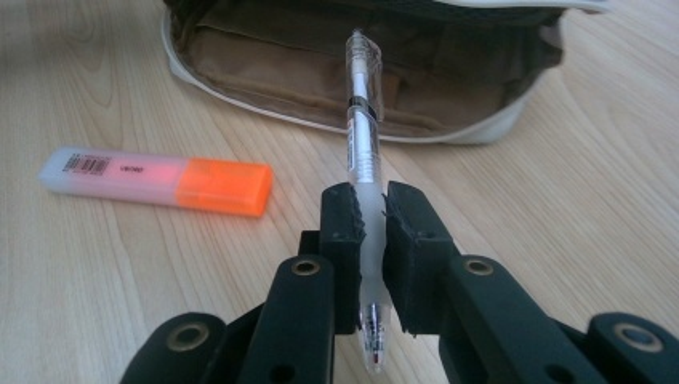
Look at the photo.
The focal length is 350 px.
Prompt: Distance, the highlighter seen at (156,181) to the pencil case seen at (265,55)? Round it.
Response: 10 cm

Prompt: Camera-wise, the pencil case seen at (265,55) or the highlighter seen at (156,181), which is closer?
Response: the highlighter

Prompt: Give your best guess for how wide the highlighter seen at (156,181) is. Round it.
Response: 2 cm

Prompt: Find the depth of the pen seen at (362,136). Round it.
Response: 11 cm

